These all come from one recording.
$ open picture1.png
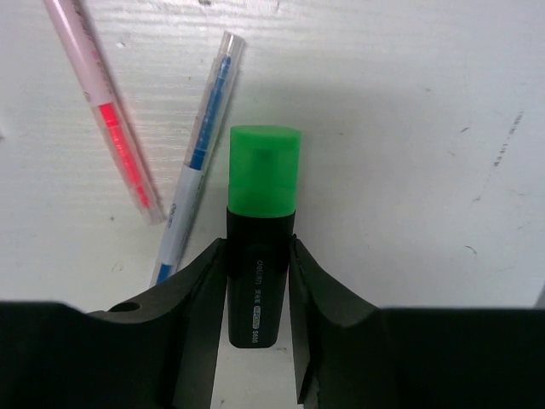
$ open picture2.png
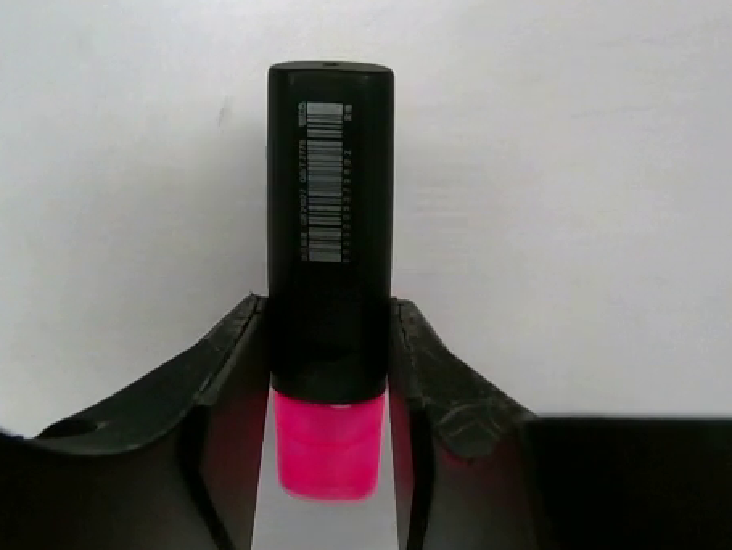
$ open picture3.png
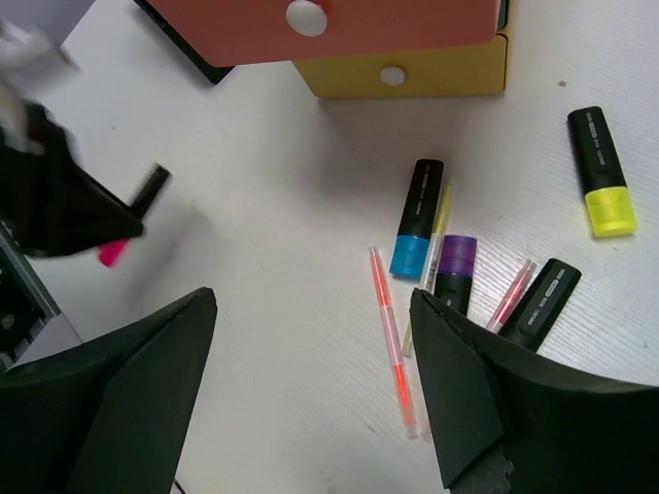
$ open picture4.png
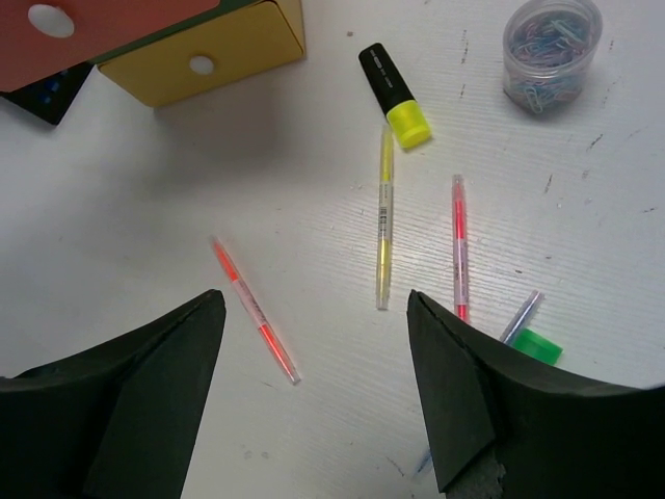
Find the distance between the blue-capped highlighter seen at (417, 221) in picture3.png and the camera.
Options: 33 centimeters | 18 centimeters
33 centimeters

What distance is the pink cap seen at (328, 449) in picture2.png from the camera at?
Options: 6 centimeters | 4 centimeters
4 centimeters

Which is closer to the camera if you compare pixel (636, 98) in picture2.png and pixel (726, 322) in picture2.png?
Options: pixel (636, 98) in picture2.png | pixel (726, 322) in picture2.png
pixel (636, 98) in picture2.png

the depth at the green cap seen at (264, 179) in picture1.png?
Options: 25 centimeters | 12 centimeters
12 centimeters

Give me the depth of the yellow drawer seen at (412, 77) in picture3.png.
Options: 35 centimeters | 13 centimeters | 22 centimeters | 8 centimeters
35 centimeters

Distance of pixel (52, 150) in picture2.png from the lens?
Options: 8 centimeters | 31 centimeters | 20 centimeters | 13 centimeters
20 centimeters

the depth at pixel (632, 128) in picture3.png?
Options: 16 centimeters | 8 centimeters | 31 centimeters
31 centimeters

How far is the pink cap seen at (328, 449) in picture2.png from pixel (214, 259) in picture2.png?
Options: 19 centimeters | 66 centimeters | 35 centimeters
19 centimeters

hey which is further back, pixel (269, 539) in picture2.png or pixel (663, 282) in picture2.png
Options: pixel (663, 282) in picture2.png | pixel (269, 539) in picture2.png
pixel (663, 282) in picture2.png

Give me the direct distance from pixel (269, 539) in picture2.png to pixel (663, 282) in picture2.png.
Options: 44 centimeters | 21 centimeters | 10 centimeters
21 centimeters

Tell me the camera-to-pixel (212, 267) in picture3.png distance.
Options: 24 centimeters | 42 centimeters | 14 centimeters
42 centimeters

